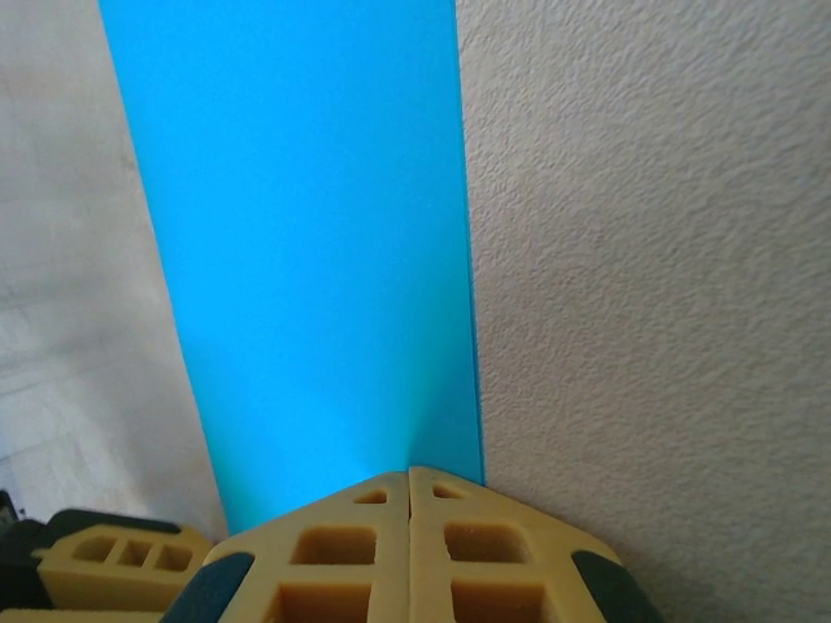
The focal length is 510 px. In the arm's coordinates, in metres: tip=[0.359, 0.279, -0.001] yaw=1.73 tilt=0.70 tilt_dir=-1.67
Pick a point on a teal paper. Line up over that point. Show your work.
Teal paper: pixel (295, 126)
Going straight down, the gripper lands at: (416, 492)
Error right in the image: about -0.019 m
Error up in the image: about 0.064 m
Image right, in the arm's axes = (cos(yaw), sin(yaw)) = (cos(1.73), sin(1.73)) = (-0.159, 0.987)
Image up, in the arm's axes = (-sin(yaw), cos(yaw)) = (-0.987, -0.159)
Move = error right * image right + error up * image up = -0.019 * (-0.159, 0.987) + 0.064 * (-0.987, -0.159) = (-0.060, -0.029) m
New position = tip + move = (0.359, 0.279) + (-0.060, -0.029) = (0.299, 0.250) m
Length of the move = sqrt((-0.060)^2 + (-0.029)^2) = 0.067 m
Lined up already (within 0.02 m)? 0.067 >= 0.02, so no
